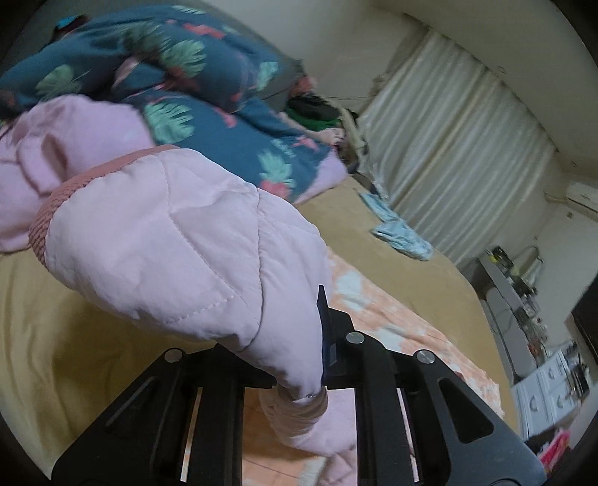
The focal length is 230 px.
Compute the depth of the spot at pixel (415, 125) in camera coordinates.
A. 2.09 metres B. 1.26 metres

A.

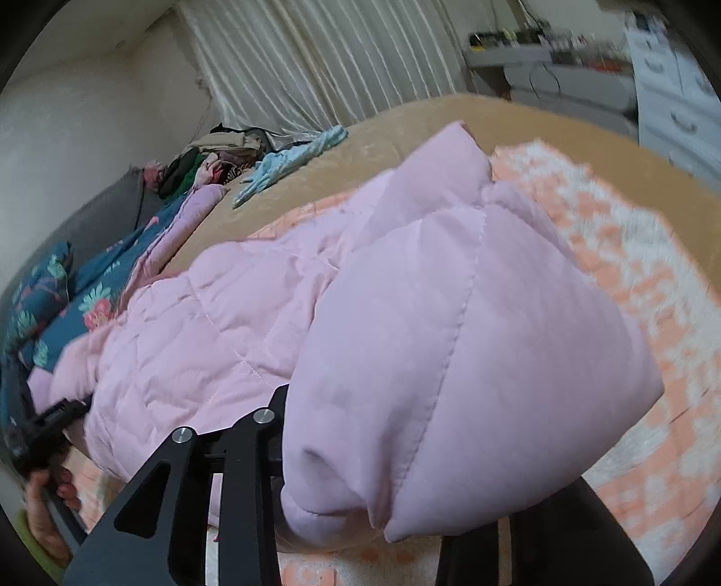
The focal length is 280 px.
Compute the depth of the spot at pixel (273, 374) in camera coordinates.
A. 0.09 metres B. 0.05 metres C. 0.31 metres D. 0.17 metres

D.

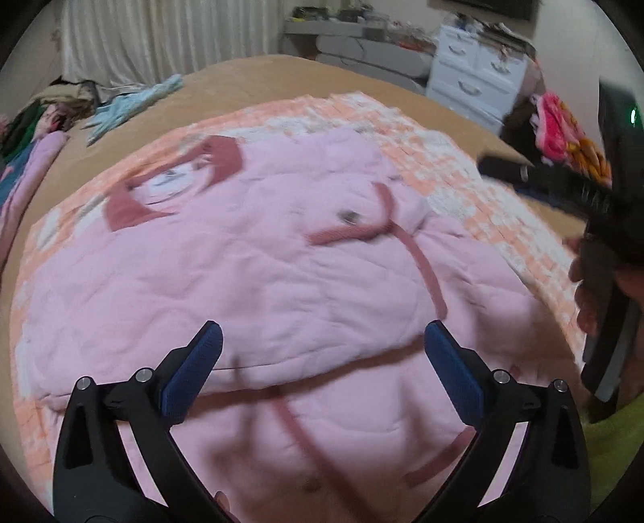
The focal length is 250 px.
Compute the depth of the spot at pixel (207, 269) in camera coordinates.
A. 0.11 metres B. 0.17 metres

B.

